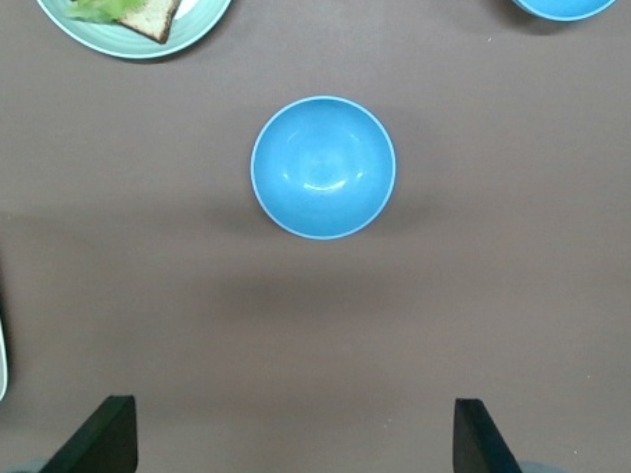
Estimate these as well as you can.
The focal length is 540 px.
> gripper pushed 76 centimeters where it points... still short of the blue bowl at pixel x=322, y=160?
no
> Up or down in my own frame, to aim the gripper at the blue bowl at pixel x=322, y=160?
up
